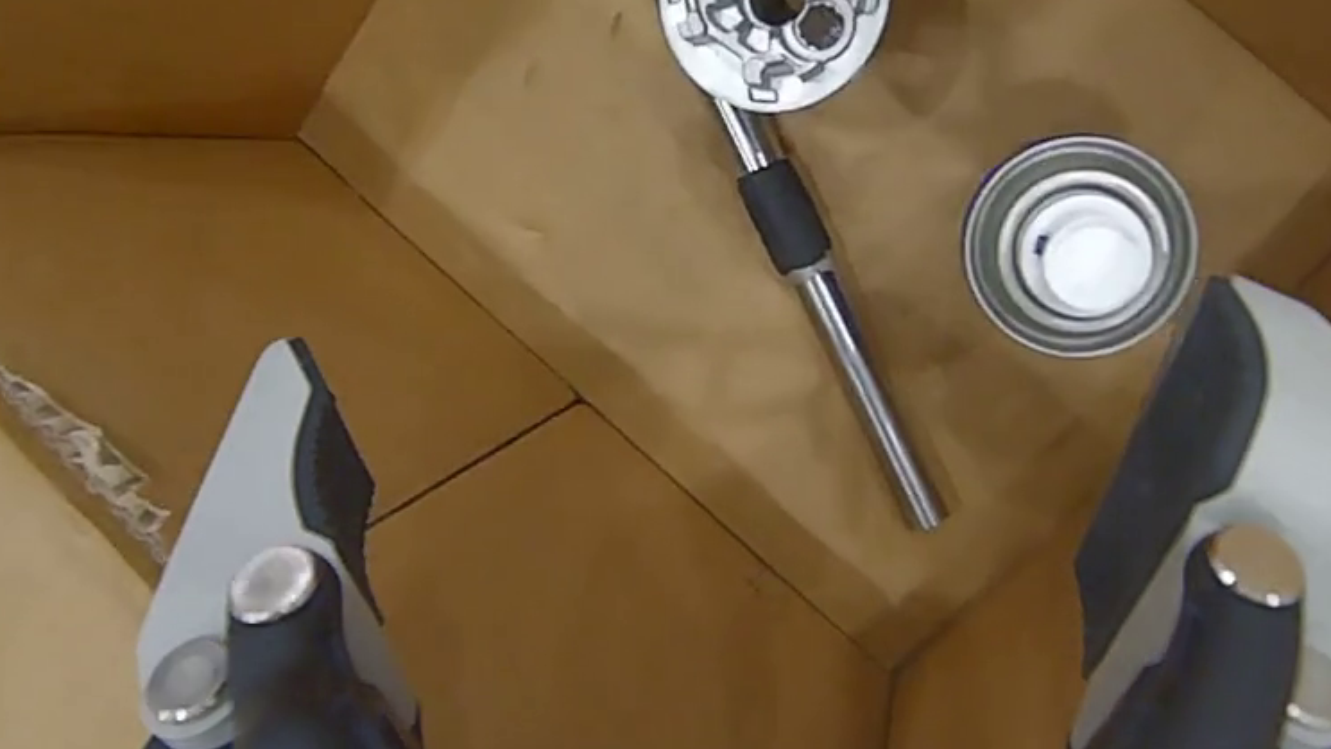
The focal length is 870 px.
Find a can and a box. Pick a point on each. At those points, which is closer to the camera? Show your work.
Can: pixel (1082, 233), depth ≈ 15.5 cm
Box: pixel (230, 4), depth ≈ 24.8 cm
Compare the depths: 15.5 < 24.8
Closer to the camera: can
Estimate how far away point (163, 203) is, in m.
0.230
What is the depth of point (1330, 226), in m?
0.238
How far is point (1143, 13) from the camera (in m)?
0.242
